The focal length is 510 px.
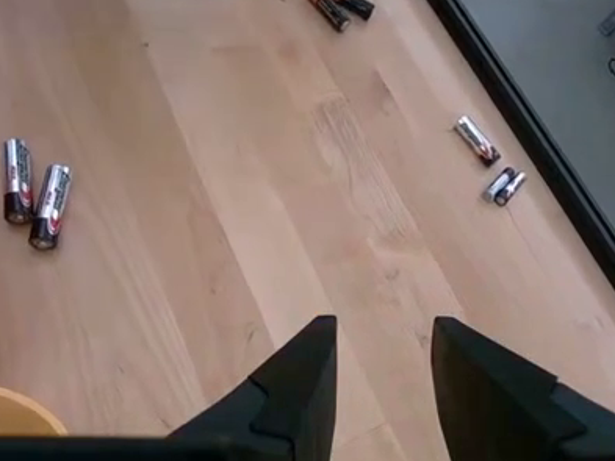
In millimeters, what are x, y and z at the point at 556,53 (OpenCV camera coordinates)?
(1106, -786, 2191)

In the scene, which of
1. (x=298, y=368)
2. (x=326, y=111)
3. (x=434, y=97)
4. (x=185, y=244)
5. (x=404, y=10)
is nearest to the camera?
(x=298, y=368)

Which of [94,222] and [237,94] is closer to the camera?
[94,222]

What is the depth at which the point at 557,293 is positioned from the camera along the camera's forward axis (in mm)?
394

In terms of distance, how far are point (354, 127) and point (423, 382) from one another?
0.204 meters

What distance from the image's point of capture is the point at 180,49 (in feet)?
1.273

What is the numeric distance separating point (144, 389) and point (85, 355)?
0.116ft

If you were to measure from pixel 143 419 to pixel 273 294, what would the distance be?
101 mm

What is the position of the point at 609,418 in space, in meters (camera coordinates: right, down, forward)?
(0.038, 0.024, 0.061)

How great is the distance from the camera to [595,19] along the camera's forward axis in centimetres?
246.8

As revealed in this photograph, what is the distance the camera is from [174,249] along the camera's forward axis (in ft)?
1.022

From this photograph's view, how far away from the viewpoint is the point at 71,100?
0.338m

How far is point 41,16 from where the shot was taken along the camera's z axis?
0.362 meters

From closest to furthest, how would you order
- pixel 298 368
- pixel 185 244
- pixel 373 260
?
pixel 298 368 < pixel 185 244 < pixel 373 260

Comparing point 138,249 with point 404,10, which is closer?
point 138,249

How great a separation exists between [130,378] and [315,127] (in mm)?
224

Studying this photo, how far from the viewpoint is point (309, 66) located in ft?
1.391

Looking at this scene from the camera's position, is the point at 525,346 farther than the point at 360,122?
No

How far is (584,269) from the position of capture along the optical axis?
0.417 meters

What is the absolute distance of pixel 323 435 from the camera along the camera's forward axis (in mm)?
80

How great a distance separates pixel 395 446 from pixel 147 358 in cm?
15.1

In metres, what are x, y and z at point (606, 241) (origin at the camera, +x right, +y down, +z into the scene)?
(0.260, 0.009, 0.422)

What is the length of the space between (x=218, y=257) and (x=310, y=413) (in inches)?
10.14
